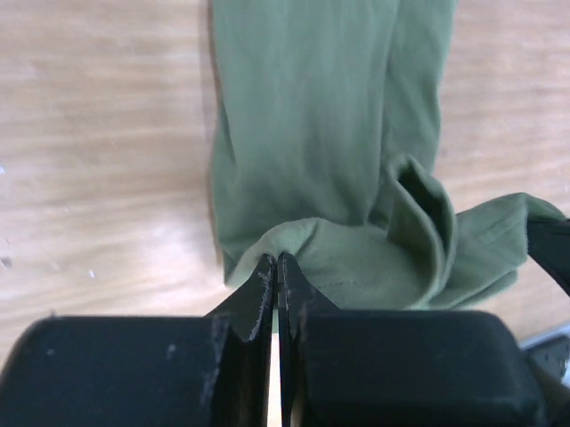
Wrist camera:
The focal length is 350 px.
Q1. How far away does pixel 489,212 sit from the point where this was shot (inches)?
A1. 7.3 inches.

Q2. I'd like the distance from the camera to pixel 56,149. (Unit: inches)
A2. 7.6 inches.

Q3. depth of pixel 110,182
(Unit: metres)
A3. 0.208 metres.

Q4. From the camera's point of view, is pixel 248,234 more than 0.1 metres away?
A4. Yep.

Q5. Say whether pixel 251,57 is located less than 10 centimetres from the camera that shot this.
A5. Nope.

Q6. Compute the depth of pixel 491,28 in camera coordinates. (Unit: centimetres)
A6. 28.2 centimetres.

